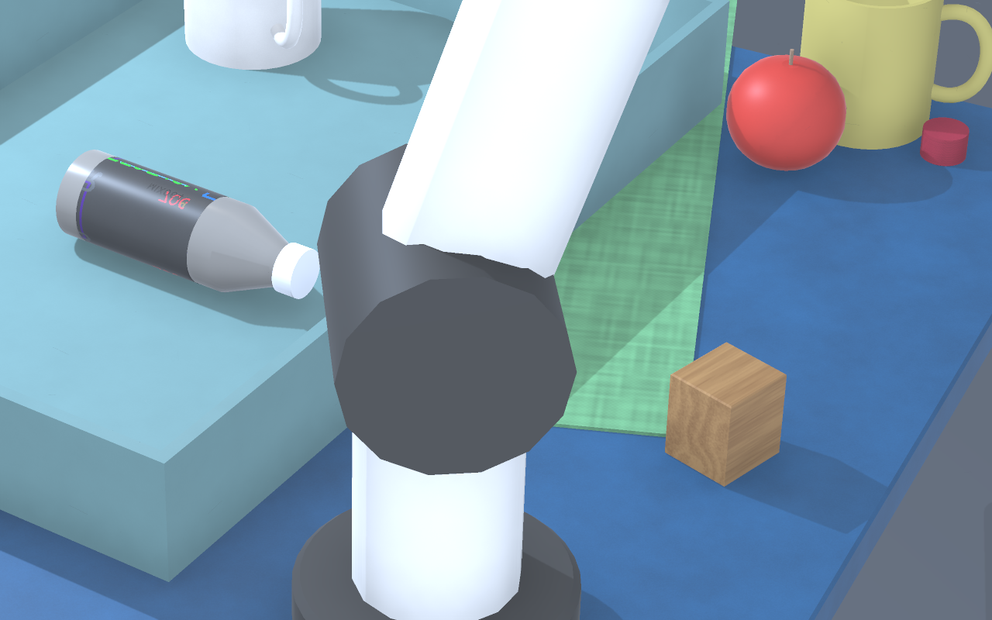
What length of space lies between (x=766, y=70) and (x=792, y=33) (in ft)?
5.710

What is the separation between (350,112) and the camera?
6.416 feet

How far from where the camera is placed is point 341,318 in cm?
137.8

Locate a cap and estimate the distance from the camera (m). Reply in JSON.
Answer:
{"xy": [944, 141], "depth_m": 1.921}

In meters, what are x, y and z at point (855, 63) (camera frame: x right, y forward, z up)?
(0.226, 1.914, 0.155)

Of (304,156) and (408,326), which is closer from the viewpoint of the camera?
(408,326)

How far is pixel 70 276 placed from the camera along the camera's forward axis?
178.6 cm

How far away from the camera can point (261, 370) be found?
62.35 inches

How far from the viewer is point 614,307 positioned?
1.780 metres

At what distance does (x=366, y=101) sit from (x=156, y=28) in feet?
0.564

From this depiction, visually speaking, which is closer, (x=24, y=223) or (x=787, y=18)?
(x=24, y=223)

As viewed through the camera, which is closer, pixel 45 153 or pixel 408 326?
pixel 408 326

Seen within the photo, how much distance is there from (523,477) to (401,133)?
0.506m

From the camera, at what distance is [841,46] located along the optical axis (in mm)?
1912

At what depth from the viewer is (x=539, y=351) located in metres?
1.375

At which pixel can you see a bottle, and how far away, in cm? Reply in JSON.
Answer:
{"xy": [180, 228], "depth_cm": 175.2}

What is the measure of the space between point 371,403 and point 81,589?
25.1cm

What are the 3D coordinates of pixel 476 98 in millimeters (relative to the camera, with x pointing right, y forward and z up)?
(-9, 1335, 93)

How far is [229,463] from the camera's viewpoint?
157.0 cm
